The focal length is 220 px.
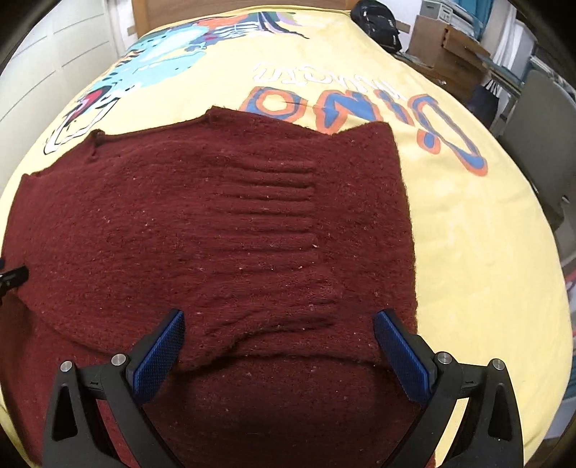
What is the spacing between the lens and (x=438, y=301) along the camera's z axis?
0.126m

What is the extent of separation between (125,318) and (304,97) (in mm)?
293

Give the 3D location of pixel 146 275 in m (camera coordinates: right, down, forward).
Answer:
(-0.081, 0.017, 0.112)

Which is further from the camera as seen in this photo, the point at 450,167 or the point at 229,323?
the point at 450,167

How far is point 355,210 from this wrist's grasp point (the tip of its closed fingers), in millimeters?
73

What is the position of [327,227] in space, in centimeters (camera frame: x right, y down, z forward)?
(2.5, -1.1, 12.8)

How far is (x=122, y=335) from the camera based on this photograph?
9.7 centimetres

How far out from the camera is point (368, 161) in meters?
0.140

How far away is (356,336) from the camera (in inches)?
4.04

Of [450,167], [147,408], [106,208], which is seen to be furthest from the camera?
[450,167]

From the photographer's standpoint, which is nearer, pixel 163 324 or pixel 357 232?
pixel 163 324

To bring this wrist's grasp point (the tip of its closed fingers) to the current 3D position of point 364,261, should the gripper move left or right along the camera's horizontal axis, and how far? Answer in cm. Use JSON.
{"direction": "right", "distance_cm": 4.4}

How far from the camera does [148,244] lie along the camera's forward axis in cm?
11.7

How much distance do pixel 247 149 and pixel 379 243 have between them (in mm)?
117

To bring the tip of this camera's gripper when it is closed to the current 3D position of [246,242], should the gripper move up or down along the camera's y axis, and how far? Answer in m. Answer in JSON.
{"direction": "up", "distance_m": 0.039}

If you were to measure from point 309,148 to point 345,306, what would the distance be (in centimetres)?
11.4

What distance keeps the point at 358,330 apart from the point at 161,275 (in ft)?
0.369

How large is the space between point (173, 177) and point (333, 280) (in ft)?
0.413

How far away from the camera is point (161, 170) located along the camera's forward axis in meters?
0.139

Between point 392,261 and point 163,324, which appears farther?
point 392,261

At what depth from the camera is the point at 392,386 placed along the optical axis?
9.7 centimetres

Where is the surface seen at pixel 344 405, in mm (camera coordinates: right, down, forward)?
(32, 85, 93)

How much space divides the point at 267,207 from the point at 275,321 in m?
0.066

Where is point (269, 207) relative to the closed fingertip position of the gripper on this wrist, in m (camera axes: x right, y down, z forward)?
(-0.010, -0.060, 0.003)

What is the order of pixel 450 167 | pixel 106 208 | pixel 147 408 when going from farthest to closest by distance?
pixel 450 167
pixel 106 208
pixel 147 408

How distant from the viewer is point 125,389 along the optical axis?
4.5cm

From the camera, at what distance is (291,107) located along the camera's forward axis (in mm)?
217
